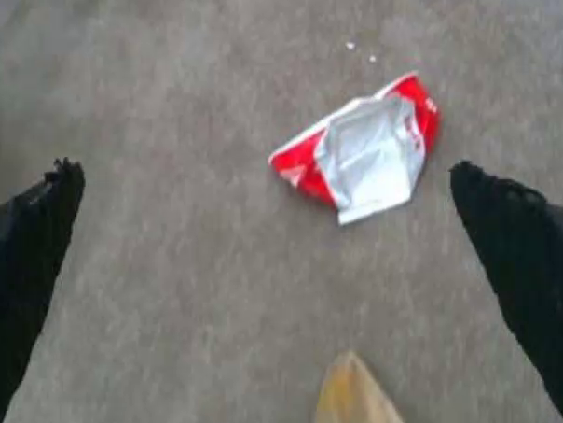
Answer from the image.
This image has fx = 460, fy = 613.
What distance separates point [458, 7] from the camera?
20.6 inches

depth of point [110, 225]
19.2 inches

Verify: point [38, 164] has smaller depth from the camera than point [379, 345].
No

